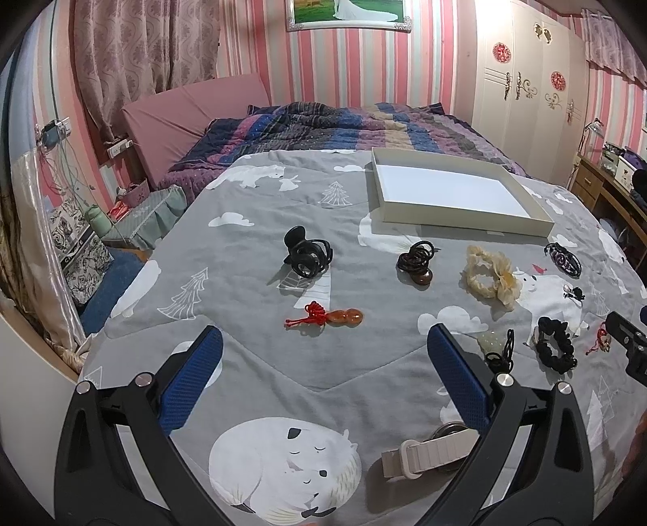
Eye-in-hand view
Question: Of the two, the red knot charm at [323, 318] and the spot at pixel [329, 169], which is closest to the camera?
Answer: red knot charm at [323, 318]

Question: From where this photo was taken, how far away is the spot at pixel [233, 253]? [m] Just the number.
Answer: 0.307

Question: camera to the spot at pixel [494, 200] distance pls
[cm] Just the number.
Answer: 40.1

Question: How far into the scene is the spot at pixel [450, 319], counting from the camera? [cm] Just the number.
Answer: 22.5

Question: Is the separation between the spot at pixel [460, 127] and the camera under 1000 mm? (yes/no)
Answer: no

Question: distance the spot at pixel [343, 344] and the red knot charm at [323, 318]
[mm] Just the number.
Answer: 31

